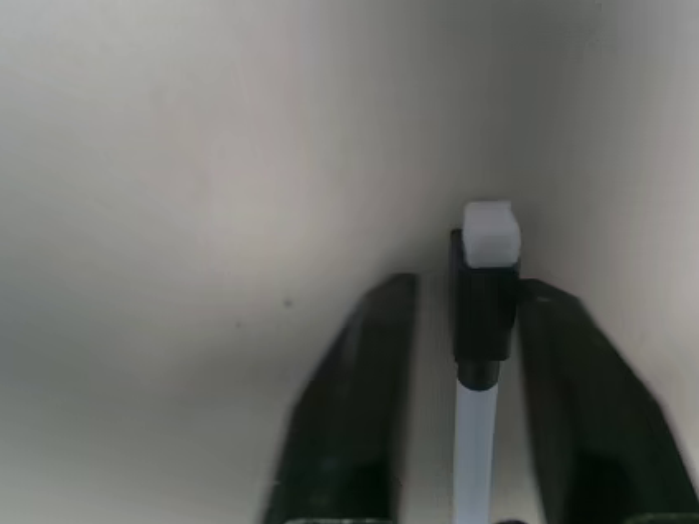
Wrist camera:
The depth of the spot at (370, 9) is 4 inches.
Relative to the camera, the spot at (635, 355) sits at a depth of 5 inches.
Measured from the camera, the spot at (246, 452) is 6 inches away.
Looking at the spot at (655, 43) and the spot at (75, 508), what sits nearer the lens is the spot at (655, 43).
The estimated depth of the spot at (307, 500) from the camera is 3 inches.
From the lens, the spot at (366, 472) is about 3 inches away.
